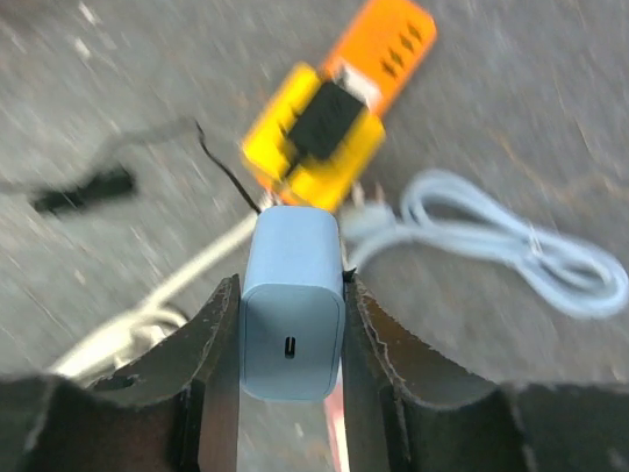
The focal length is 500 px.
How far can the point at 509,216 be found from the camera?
359 mm

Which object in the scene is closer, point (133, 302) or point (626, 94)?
point (133, 302)

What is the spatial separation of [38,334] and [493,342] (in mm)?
330

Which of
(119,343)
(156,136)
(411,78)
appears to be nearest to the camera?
(119,343)

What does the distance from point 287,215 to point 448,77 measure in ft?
0.889

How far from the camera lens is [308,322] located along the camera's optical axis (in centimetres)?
12.6

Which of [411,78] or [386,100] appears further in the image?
[411,78]

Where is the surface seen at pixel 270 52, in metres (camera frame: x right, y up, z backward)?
(-0.032, 0.131, -0.358)

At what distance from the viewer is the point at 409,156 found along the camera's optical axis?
37.3 centimetres

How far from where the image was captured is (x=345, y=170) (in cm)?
27.5

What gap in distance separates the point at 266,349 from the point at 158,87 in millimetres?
275

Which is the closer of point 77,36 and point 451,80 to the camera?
point 77,36

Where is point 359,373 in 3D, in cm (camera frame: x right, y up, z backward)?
(0.8, -2.3, -8.4)

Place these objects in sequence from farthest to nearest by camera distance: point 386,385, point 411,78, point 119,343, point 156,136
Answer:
1. point 411,78
2. point 156,136
3. point 119,343
4. point 386,385

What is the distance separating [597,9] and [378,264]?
26.1cm

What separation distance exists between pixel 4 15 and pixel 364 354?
1.221 feet

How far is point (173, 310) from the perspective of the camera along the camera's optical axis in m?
0.350

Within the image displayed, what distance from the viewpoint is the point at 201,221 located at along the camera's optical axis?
35.4cm

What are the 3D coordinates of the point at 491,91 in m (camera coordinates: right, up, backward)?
(0.133, 0.109, -0.380)

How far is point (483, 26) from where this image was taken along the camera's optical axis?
37.7 cm

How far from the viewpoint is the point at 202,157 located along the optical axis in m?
0.353

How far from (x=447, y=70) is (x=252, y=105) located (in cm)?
14.7

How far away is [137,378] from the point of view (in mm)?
74
